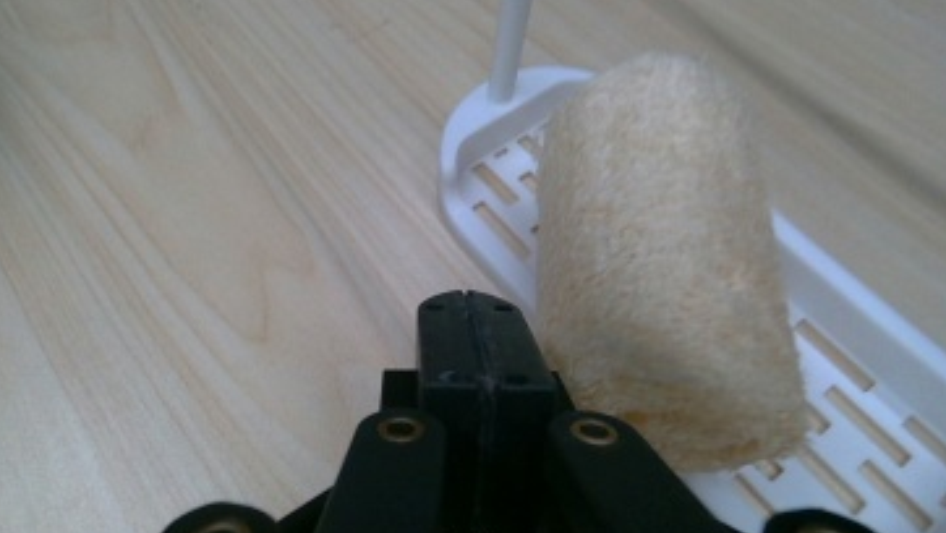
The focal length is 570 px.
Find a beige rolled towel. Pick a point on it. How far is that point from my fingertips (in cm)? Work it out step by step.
Where the fingertips would meet: at (451, 328), depth ≈ 11.2 cm
Beige rolled towel: at (667, 257), depth ≈ 10.7 cm
Ahead = object depth − fingertip depth = 10.7 − 11.2 = -0.5 cm
Right of the fingertips ≈ 4.0 cm
Down from the fingertips ≈ -1.4 cm
Straight-line distance = √(ahead² + right² + down²) = √((-0.5)² + 4.0² + (-1.4)²) = 4.3 cm
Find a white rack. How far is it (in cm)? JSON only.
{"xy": [861, 361], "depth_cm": 14.3}
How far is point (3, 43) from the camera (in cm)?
20.2
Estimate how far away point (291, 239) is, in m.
0.164
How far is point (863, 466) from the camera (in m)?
0.133
